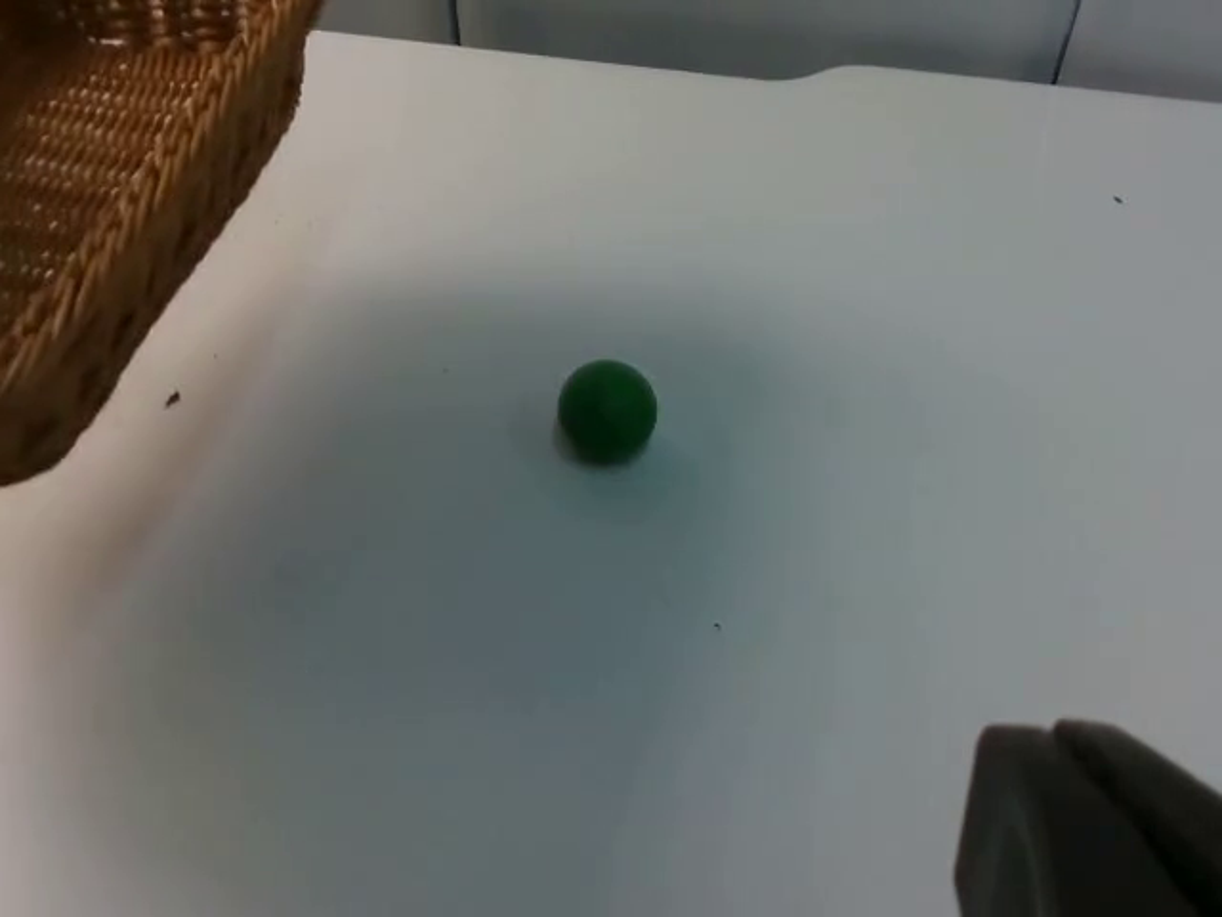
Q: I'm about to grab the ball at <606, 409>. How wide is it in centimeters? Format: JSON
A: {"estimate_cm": 4.3}
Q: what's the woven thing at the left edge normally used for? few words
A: holding or carrying items
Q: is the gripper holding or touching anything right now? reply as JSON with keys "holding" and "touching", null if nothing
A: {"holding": null, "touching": null}
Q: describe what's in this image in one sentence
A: A small round green object sits on a white surface, with part of a brown wicker basket at the upper left and a dark gripper part at the lower right.
